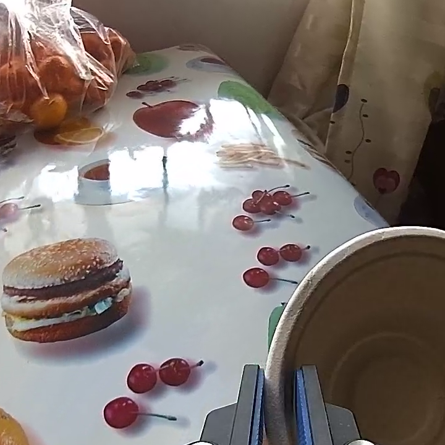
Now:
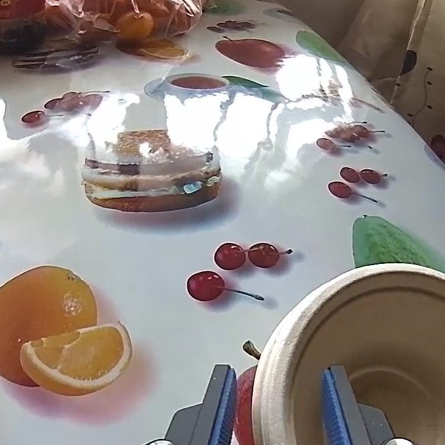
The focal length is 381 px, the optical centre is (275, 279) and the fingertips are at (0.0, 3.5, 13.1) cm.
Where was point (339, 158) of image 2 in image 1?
[256, 238]
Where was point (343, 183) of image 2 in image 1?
[260, 268]
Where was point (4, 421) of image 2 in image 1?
out of view
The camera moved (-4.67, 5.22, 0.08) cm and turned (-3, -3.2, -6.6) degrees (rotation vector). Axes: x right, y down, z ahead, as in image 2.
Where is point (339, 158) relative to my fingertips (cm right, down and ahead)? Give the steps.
Same point in image 1: (256, 238)
Lens distortion: too large to triangulate
Depth ≈ 30.9 cm
Right of the camera ≈ 5.4 cm
Down from the camera ≈ -10.3 cm
Offset = (right, down, depth) − fingertips = (5.4, -10.3, 30.9) − (0.0, 3.5, 13.1) = (5.4, -13.8, 17.8) cm
Between the fingers? no
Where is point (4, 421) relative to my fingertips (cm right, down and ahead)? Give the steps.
Same point in image 1: out of view, so can't triangulate
Depth ≈ 12.9 cm
Right of the camera ≈ -12.1 cm
Down from the camera ≈ 6.3 cm
Offset = (right, down, depth) − fingertips = (-12.1, 6.3, 12.9) − (0.0, 3.5, 13.1) = (-12.1, 2.8, -0.2) cm
Between the fingers? no
